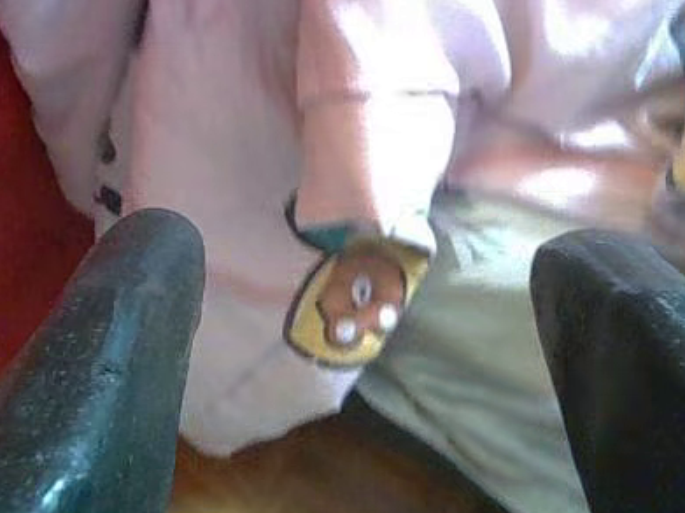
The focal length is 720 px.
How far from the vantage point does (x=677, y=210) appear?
311 mm

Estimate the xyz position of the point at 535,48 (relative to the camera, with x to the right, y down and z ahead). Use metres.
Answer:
(0.080, -0.088, 0.294)

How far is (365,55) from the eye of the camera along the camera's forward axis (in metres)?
0.22

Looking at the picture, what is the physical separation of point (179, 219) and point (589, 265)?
0.181ft

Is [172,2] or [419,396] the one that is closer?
[172,2]

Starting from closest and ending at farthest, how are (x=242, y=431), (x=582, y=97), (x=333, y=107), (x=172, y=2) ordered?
(x=333, y=107) → (x=172, y=2) → (x=582, y=97) → (x=242, y=431)

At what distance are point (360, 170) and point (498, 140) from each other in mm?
126

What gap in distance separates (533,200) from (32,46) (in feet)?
0.81

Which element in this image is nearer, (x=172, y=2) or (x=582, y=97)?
(x=172, y=2)

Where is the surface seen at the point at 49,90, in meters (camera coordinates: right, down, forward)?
(-0.145, -0.082, 0.338)

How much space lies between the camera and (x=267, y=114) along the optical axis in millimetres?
266

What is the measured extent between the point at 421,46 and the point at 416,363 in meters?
0.21

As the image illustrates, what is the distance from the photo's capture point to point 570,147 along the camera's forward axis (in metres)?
0.33

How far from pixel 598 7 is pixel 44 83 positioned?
0.26 meters

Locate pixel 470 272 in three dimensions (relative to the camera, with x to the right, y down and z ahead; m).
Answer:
(0.061, 0.007, 0.348)

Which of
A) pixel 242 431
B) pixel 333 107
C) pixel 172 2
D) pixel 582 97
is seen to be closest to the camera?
pixel 333 107

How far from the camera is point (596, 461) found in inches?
3.39

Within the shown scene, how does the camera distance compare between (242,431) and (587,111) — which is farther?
(242,431)

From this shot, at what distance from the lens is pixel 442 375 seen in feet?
1.29

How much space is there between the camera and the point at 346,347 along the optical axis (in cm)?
34.1

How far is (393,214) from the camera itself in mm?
232

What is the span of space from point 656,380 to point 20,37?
32.4cm

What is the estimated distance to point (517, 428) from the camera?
405 millimetres
